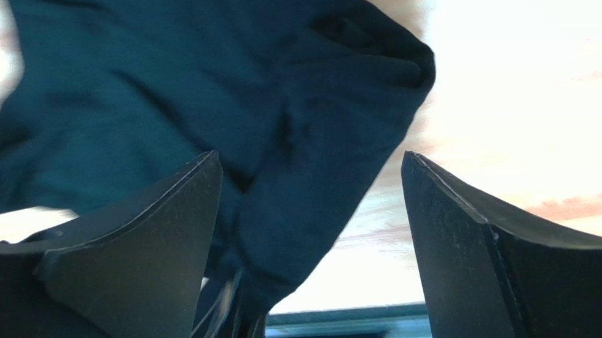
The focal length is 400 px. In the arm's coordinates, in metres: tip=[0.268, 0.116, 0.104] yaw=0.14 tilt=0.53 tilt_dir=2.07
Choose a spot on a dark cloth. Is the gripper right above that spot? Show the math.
Dark cloth: pixel (201, 50)
Where the gripper would land: (336, 102)
Offset right in the picture ~ -0.082 m
Offset up in the picture ~ 0.022 m
Picture right, in the arm's axes = (cos(yaw), sin(yaw)) = (cos(0.14), sin(0.14)) = (0.990, 0.140)
Picture up, in the arm's axes = (-sin(yaw), cos(yaw)) = (-0.140, 0.990)
Move = offset right * picture right + offset up * picture up = -0.082 * (0.990, 0.140) + 0.022 * (-0.140, 0.990) = (-0.084, 0.010) m
Goal = tip + move = (0.268, 0.116) + (-0.084, 0.010) = (0.184, 0.126) m
Distance to move = sqrt((-0.084)**2 + 0.010**2) = 0.085 m
Lined up (within 0.02 m)? 0.085 >= 0.02, so no
